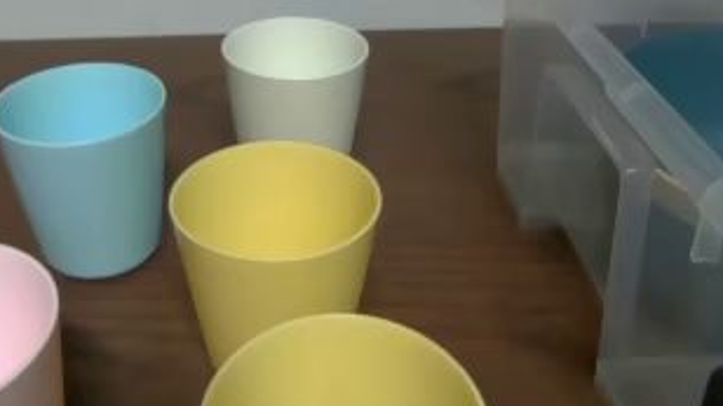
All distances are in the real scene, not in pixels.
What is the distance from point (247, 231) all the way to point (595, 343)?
15.9cm

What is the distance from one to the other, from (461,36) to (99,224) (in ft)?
1.20

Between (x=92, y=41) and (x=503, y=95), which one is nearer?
(x=503, y=95)

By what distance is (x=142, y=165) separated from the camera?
33.1 centimetres

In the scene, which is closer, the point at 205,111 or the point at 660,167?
the point at 660,167

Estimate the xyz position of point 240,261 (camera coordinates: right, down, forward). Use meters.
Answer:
(-0.040, 0.019, 0.251)

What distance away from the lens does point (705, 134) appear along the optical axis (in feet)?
1.32

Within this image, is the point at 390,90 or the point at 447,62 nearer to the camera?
the point at 390,90

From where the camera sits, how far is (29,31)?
0.56m

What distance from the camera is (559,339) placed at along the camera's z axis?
34.5cm

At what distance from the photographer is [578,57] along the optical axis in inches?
10.93

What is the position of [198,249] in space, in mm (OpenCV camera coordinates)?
(-55, 15, 256)

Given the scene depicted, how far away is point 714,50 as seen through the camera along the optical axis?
38.9 cm

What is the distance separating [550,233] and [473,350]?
0.10m

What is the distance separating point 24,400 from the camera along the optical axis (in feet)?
0.72

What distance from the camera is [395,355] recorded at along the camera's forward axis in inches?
9.06

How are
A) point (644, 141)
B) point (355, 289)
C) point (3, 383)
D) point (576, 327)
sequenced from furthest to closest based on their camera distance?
point (576, 327) > point (355, 289) > point (644, 141) > point (3, 383)

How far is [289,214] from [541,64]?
13.2 cm

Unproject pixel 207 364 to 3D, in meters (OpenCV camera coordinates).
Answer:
(-0.065, 0.067, 0.321)

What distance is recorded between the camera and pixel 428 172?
17.54 inches

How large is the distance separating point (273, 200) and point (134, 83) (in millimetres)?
93

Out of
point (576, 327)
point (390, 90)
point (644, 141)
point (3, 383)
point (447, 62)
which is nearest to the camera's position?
point (3, 383)

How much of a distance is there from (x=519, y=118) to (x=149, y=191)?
0.19m
